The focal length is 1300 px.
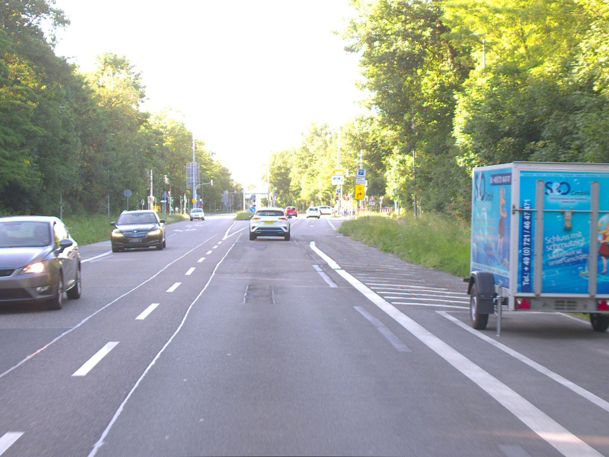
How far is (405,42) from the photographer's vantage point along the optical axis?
218ft

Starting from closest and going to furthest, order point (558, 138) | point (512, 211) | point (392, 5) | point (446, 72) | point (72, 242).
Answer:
point (512, 211) < point (72, 242) < point (558, 138) < point (392, 5) < point (446, 72)

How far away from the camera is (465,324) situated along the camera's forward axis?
686 inches

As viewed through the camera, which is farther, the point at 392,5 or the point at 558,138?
the point at 392,5

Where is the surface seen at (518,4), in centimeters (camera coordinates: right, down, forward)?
(799, -830, 4876)

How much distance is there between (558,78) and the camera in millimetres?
42375

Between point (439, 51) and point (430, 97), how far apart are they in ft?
18.0

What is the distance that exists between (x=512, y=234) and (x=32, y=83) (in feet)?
194

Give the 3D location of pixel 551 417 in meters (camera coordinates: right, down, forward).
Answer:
(1.84, 1.40, 9.77)

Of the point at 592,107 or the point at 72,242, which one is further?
the point at 592,107

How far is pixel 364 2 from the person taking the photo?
7151cm

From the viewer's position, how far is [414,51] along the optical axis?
2607 inches

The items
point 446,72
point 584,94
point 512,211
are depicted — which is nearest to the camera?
point 512,211

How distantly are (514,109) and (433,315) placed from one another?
2676 centimetres

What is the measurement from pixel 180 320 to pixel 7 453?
9463mm

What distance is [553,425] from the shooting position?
9331 millimetres

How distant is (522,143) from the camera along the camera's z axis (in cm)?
4294

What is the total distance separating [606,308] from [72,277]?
328 inches

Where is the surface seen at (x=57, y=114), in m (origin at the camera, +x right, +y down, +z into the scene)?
(-14.93, -6.88, 78.66)

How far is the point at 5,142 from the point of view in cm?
6949

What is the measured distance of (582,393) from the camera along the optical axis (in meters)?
11.0

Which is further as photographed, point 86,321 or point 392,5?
point 392,5

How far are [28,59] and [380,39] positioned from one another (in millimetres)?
22910
